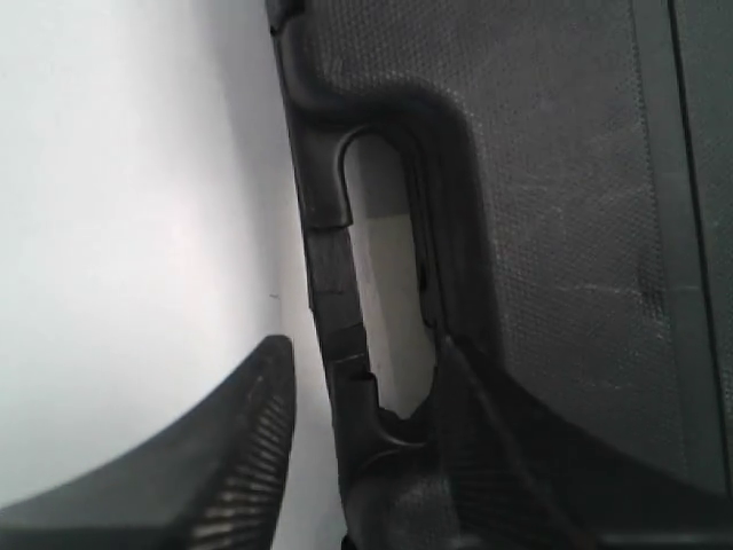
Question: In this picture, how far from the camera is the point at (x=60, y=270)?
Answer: approximately 7.8 inches

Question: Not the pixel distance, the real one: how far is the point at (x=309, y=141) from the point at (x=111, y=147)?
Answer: approximately 3.0 inches

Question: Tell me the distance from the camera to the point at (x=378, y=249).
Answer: approximately 8.5 inches

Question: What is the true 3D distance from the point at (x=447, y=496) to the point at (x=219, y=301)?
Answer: approximately 4.1 inches

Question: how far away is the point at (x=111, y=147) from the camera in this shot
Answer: approximately 7.8 inches

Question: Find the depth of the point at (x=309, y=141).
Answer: approximately 6.8 inches

